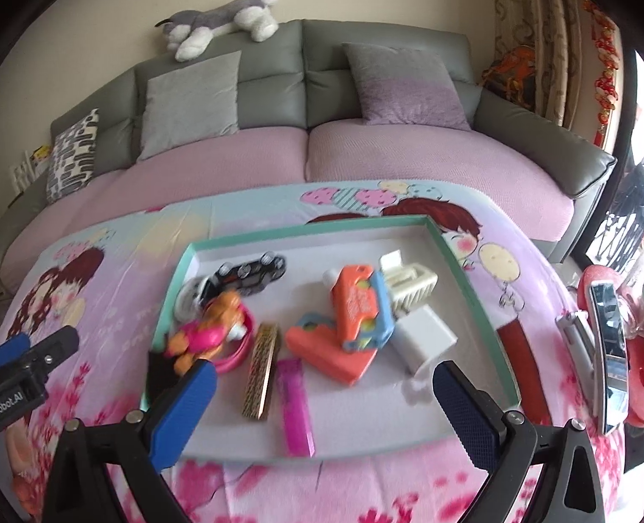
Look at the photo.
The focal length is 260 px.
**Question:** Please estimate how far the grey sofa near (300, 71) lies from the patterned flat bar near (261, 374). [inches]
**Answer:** My estimate is 43.3 inches.

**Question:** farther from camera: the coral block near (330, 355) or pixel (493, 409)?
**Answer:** The coral block near (330, 355), I'd say.

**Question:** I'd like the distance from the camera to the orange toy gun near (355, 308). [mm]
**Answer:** Close to 191 millimeters.

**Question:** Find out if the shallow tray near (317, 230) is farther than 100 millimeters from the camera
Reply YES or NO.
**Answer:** YES

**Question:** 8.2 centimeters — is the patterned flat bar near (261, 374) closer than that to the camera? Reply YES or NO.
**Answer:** NO

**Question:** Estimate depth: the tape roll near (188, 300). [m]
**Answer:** Maybe 0.241 meters.

